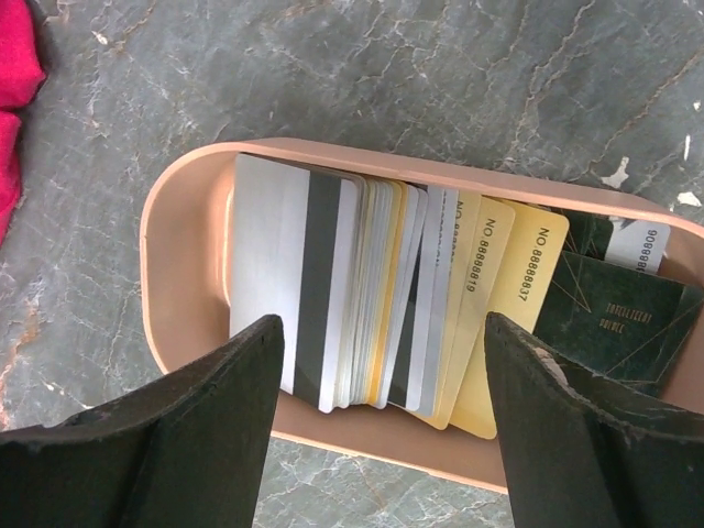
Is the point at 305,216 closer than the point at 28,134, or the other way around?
the point at 305,216

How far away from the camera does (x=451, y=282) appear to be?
0.155m

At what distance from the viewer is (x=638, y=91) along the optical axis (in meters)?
0.147

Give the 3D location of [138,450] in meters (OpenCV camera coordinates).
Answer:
(-0.028, 0.025, 0.064)

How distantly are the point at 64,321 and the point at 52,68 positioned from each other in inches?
4.56

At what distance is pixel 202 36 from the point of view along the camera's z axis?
0.179 metres

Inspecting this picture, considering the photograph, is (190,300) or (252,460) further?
(190,300)

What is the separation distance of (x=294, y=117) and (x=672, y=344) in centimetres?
15.8

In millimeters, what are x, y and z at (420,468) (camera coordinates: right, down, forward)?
(24, 70, 161)

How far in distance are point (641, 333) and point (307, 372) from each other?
0.392ft

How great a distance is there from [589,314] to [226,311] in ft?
0.464

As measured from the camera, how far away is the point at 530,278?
0.485ft

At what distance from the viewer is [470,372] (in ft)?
0.532

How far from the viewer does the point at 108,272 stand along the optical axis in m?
0.224

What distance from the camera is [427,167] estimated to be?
0.144m

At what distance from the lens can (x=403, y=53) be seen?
6.40 inches

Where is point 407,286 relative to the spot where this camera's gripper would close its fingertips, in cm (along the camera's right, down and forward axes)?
(1.0, -1.1, 1.3)

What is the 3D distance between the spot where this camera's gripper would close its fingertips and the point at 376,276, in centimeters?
2.0

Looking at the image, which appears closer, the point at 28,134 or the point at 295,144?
the point at 295,144

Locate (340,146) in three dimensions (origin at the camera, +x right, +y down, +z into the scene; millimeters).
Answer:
(-4, -40, 163)

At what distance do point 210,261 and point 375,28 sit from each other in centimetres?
10.6

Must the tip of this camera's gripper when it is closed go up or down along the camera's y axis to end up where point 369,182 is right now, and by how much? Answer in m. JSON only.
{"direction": "up", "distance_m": 0.045}

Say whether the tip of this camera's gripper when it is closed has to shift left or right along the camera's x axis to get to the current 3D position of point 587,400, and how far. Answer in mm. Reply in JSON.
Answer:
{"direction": "right", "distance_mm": 30}

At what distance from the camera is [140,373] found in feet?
0.783

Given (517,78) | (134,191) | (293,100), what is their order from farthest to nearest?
(134,191)
(293,100)
(517,78)

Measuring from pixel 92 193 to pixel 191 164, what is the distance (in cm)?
8.7

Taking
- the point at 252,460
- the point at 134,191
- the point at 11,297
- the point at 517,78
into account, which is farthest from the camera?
the point at 11,297
